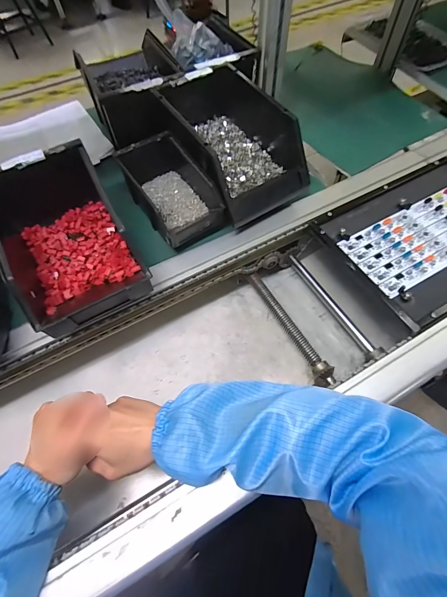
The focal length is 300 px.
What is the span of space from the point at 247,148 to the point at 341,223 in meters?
0.22

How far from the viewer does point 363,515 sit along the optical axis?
0.24m

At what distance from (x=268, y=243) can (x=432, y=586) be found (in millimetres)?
419

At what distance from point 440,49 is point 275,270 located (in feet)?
2.30

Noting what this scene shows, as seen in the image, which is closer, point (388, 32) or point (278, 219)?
point (278, 219)

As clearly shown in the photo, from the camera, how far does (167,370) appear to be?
1.656 ft

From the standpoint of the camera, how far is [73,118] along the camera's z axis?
64.6 cm

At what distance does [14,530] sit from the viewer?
0.27 metres

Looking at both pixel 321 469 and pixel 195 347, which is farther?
pixel 195 347

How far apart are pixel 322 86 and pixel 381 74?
0.498 feet

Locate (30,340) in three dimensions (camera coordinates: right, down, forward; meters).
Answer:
(-0.264, 0.057, 0.412)

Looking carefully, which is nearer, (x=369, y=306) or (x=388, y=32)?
(x=369, y=306)

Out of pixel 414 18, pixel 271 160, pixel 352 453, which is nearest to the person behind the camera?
pixel 352 453

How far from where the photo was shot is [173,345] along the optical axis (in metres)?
0.52

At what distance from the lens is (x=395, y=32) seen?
26.06 inches

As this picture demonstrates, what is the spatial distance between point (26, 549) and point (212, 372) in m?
0.30

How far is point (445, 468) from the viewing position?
0.742ft

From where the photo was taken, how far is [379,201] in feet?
1.72

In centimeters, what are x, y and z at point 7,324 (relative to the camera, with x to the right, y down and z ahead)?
(-30.2, 3.7, 42.1)

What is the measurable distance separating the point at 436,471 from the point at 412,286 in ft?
0.95

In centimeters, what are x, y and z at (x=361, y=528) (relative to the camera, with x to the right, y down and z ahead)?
(10.8, 17.8, 23.4)

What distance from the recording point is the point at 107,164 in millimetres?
569

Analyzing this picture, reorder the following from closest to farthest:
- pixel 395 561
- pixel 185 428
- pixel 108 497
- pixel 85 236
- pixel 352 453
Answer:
pixel 395 561 → pixel 352 453 → pixel 185 428 → pixel 108 497 → pixel 85 236
